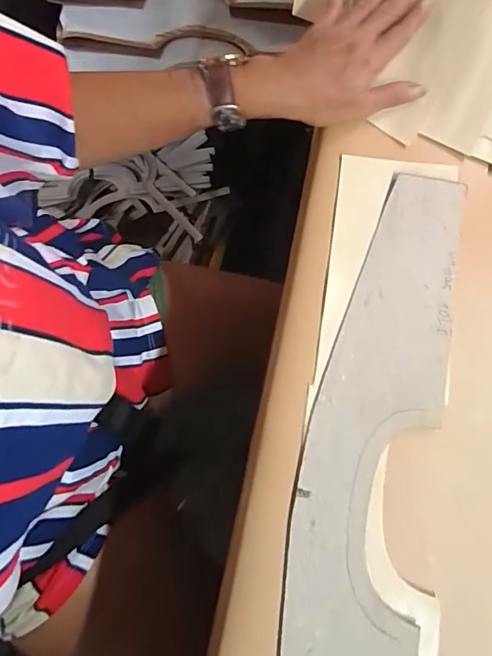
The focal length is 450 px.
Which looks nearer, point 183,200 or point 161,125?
point 161,125

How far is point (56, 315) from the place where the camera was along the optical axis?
0.26 meters

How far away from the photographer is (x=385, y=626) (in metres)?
0.32

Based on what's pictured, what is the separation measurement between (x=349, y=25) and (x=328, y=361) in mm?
248

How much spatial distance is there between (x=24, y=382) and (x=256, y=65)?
0.24 meters

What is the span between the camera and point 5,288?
219 mm

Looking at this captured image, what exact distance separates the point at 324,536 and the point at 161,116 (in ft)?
0.95

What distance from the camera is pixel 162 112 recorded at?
0.29 metres

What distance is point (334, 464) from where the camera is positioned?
319 millimetres

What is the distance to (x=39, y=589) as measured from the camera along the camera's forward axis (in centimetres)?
44.9

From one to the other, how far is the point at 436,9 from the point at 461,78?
58mm

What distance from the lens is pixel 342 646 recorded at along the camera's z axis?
1.041ft

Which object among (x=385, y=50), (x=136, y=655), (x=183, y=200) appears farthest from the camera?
(x=183, y=200)

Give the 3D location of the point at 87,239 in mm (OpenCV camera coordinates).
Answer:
(-158, -97, 456)

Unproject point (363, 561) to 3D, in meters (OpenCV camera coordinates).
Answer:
(0.072, 0.127, 0.318)

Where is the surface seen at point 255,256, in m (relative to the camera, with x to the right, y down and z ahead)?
(0.017, -0.137, 0.785)

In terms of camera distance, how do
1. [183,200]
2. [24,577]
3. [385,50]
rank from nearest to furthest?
[385,50]
[24,577]
[183,200]

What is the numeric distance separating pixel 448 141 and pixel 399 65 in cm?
7.1

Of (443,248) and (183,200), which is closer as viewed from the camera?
(443,248)

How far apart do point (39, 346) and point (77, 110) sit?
0.540ft

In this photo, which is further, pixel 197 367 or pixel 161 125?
pixel 197 367

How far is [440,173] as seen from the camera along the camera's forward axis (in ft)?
1.04

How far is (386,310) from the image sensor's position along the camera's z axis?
32.0 centimetres
